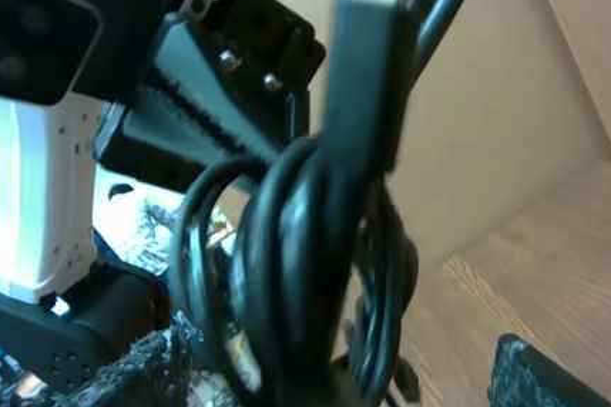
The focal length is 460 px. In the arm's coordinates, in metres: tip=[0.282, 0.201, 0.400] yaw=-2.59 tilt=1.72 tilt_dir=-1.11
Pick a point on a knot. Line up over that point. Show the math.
Knot: at (311, 259)
Going straight down, the gripper lands at: (347, 355)
Gap right in the picture ≈ 0.005 m, ignoring height (the point only appears left of the landing spot because of the viewpoint)
Gap up in the picture ≈ -0.005 m, ignoring height (the point only appears above the landing spot because of the viewpoint)
Picture right, in the arm's axes = (cos(yaw), sin(yaw)) = (cos(-2.59), sin(-2.59)) = (-0.852, -0.524)
Picture up, in the arm's axes = (-sin(yaw), cos(yaw)) = (0.524, -0.852)
Move = gap right × picture right + gap up × picture up = 0.005 × (-0.852, -0.524) + (-0.005) × (0.524, -0.852) = (-0.007, 0.002) m
Target = tip + move = (0.282, 0.201) + (-0.007, 0.002) = (0.275, 0.203) m
Length of the move = √((-0.007)² + 0.002²) = 0.007 m
Already lined up (within 0.02 m)? 0.007 < 0.02, so yes
